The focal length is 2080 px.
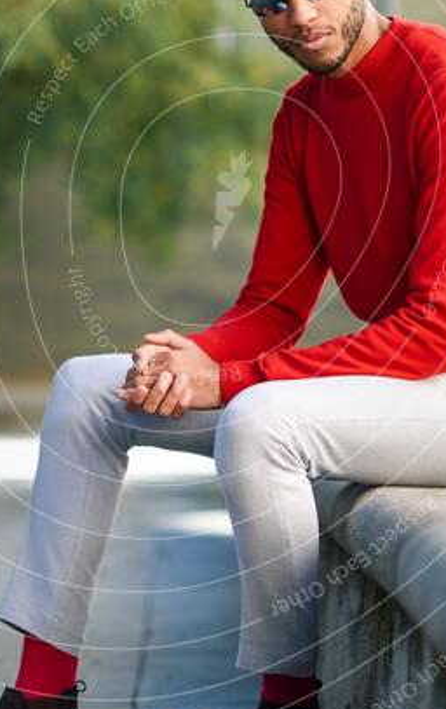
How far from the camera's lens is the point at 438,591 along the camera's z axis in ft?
8.46

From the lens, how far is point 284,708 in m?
3.46

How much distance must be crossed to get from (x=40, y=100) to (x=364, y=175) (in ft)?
49.5

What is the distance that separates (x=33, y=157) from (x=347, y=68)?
16.6 meters

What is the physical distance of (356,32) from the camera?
12.0 ft

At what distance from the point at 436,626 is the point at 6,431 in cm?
1635

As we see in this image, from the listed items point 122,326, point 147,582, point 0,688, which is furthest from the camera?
point 122,326

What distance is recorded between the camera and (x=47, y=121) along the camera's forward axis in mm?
18299

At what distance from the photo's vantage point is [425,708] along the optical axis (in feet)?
9.37

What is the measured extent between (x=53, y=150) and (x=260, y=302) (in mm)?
15536

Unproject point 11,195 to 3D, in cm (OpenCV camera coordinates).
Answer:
(-249, -186, 2445)

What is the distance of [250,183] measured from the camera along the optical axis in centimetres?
2099

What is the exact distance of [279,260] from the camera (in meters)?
3.95

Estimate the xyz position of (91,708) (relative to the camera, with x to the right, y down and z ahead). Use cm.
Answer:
(-30, 80, 476)

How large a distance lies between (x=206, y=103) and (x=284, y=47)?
48.6ft

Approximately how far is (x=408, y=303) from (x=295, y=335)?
589mm

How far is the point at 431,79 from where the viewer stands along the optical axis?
3523 mm

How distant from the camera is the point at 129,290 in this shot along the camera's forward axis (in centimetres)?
3118

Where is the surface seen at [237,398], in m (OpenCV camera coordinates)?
(0.02, 0.07, 3.37)

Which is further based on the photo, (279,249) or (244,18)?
(244,18)

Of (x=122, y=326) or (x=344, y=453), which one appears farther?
(x=122, y=326)

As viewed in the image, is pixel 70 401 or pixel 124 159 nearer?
pixel 70 401

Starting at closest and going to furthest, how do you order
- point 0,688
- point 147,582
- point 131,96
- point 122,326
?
point 0,688 → point 147,582 → point 131,96 → point 122,326
